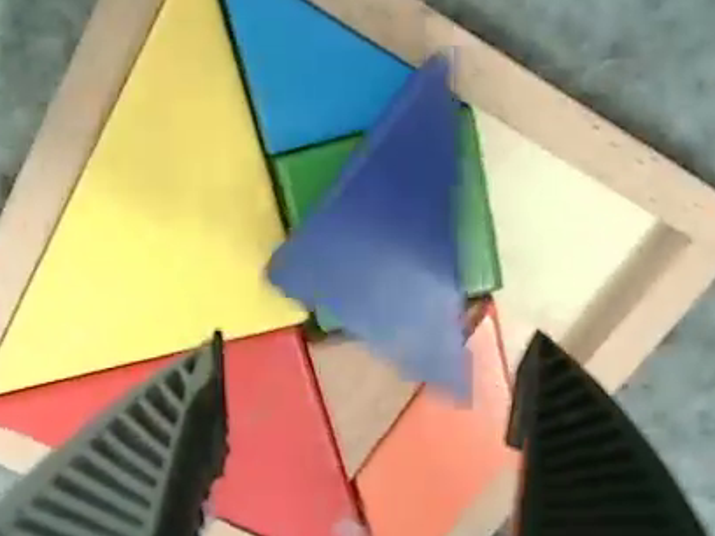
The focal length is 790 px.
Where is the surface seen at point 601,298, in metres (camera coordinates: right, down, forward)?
(0.050, 0.006, 0.166)

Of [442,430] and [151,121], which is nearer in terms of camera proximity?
[151,121]

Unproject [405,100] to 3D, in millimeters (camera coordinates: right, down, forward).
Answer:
(8, -30, 141)

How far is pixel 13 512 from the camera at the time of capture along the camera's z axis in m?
0.087

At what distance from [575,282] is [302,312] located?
0.056 meters

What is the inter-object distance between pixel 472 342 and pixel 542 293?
18 mm

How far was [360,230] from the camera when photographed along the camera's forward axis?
0.488 ft

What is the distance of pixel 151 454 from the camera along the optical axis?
3.86 inches

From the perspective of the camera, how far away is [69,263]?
152 mm

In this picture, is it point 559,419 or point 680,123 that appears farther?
point 680,123

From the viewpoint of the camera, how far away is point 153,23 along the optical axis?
0.442 ft

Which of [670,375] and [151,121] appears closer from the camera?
[151,121]

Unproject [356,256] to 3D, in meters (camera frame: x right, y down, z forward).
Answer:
(0.000, -0.002, 0.151)

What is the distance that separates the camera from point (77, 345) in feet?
0.526

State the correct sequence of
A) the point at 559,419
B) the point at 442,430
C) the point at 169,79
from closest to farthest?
the point at 559,419 → the point at 169,79 → the point at 442,430

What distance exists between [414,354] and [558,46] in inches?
2.53

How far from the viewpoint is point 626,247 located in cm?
16.2

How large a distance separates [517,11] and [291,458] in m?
0.102

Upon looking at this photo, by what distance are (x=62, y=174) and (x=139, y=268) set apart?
0.077 feet

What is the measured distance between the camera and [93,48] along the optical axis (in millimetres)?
134

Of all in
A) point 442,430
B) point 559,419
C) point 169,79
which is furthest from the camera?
point 442,430

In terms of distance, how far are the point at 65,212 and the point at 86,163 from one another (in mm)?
11

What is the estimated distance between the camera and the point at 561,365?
0.120 meters
